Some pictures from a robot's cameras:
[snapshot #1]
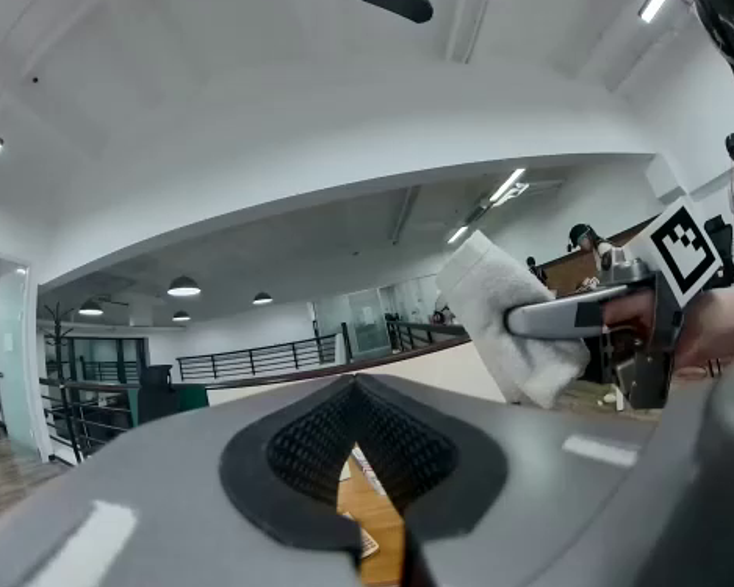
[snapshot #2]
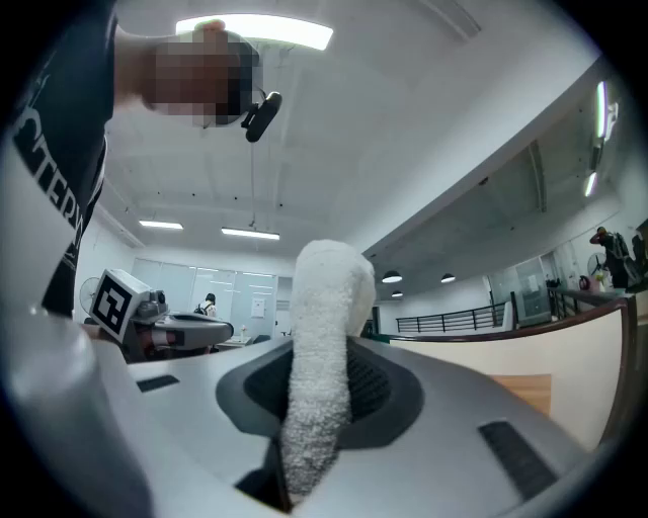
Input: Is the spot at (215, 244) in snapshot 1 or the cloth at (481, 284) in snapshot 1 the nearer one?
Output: the cloth at (481, 284) in snapshot 1
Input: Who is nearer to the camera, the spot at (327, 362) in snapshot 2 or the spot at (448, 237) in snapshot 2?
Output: the spot at (327, 362) in snapshot 2
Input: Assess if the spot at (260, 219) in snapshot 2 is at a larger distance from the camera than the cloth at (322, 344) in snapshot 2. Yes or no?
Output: yes
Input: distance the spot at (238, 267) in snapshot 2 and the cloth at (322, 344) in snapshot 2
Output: 3.99 m
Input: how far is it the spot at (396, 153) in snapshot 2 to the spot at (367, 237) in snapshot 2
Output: 1.14 m
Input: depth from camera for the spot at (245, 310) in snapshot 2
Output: 3.25 m
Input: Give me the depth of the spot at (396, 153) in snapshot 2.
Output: 1.54 m
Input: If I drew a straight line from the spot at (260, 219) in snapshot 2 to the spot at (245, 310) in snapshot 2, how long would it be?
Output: 2.23 m
